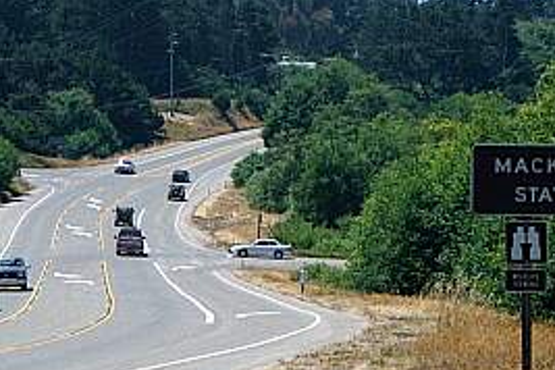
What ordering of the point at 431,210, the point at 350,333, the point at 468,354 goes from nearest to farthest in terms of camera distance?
the point at 468,354 < the point at 350,333 < the point at 431,210

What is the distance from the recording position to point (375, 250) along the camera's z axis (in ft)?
220

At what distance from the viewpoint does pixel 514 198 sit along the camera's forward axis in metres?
21.8

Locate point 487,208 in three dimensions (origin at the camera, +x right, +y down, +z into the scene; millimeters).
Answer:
(2899, 328, 21819)

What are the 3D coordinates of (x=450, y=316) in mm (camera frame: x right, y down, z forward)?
(4909, 3751, 44832)

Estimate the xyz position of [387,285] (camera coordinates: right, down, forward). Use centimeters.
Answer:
(463, 423, 6632)

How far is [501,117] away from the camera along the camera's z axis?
70.0 meters

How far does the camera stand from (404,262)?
216 ft

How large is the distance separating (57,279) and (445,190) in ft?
71.8

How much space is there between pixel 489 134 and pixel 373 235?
7.61 metres

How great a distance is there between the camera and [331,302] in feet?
203

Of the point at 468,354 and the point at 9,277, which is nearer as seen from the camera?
the point at 468,354

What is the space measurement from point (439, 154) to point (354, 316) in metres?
15.5

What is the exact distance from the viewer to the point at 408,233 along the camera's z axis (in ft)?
217

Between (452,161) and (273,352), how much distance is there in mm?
28741

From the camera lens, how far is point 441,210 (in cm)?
6451

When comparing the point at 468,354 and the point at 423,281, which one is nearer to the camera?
the point at 468,354

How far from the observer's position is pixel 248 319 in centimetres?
5154

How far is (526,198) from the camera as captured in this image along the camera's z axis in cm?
2173

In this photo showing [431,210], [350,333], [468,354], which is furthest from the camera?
[431,210]

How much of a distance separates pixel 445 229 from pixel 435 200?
4.18ft

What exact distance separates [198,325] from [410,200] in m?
19.3
